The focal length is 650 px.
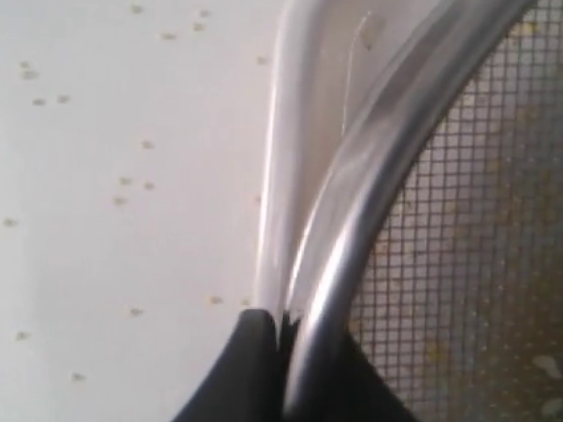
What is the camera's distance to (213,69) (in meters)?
0.146

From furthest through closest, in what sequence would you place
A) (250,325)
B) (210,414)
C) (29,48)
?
1. (29,48)
2. (250,325)
3. (210,414)

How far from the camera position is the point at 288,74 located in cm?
14.4

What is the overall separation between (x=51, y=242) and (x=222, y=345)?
0.046 m

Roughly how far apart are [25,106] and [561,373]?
0.131 meters

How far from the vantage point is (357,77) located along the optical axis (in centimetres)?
14.6

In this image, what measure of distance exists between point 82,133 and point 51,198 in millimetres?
16

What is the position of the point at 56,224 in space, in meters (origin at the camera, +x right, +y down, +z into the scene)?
(-0.050, 0.003, 0.147)

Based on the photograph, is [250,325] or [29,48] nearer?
[250,325]

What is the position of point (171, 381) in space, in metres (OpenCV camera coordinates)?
(-0.026, 0.040, 0.155)

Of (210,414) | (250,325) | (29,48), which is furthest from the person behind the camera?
(29,48)

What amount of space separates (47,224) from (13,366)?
33 millimetres

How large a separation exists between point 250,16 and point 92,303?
0.074 m

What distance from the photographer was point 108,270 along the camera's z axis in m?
0.150

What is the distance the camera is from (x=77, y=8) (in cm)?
14.1

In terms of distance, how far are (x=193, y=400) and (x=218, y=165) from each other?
7.1 cm

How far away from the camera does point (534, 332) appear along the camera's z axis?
14.5cm

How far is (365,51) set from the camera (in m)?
0.145

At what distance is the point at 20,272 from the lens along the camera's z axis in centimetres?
14.8

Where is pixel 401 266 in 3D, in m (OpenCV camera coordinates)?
(0.026, 0.012, 0.140)

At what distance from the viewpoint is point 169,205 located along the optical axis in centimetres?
14.9

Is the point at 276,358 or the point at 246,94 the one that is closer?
the point at 276,358

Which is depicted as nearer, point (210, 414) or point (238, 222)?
point (210, 414)
